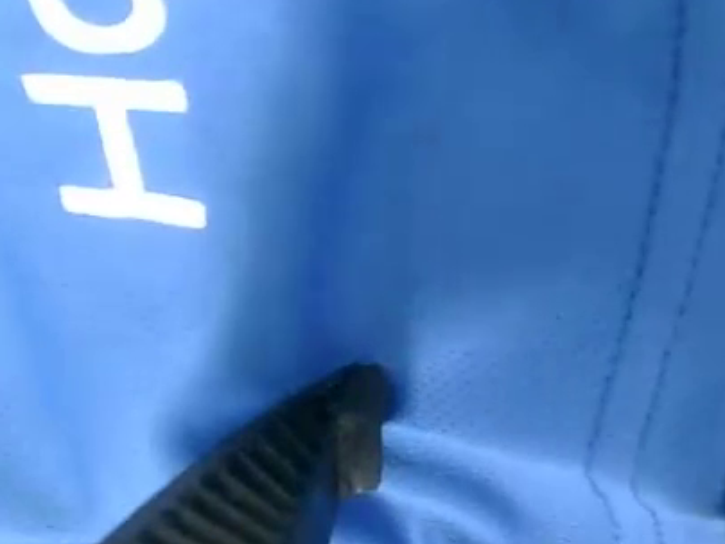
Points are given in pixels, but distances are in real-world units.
Between pixel (x=643, y=219) and pixel (x=560, y=514), what's the distance? Roughly is fine. 2 inches
What's the 3D distance pixel (x=126, y=534) to pixel (x=519, y=76)? Roughly is fine. 3 inches
Estimate the camera's range to pixel (x=383, y=13). Roughly is fine. 4 inches
What depth would a depth sensor at the camera report for pixel (x=232, y=130)? Roughly is fine. 4 inches
Looking at this photo, is pixel (x=126, y=534) or pixel (x=560, y=514) farther from where the picture was taken? pixel (x=560, y=514)
